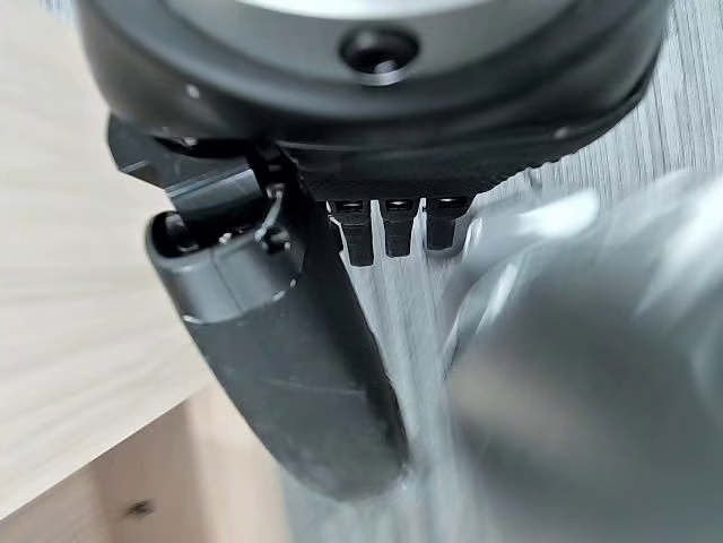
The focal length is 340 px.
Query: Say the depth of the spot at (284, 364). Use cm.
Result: 6.8 cm
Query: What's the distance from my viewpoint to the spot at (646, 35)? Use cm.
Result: 4.2 cm
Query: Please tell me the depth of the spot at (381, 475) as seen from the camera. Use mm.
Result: 90 mm
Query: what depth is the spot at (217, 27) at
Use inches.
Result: 1.4 in
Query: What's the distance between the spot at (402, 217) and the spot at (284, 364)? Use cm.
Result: 6.2 cm
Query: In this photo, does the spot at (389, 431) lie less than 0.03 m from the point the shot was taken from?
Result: nope
